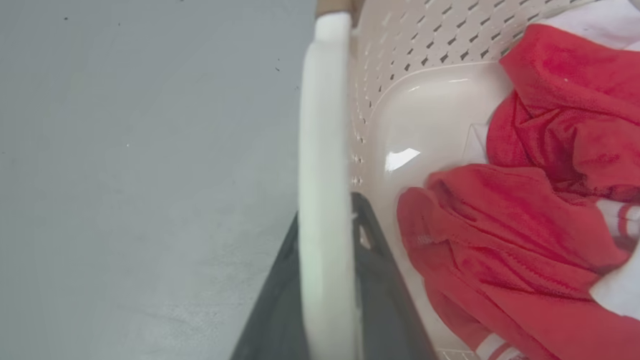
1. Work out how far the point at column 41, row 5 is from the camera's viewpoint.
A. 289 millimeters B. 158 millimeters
A
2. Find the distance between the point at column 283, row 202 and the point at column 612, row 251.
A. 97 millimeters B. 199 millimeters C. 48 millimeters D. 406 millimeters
B
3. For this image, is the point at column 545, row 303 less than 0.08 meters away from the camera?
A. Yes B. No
B
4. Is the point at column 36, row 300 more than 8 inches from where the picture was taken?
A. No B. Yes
B
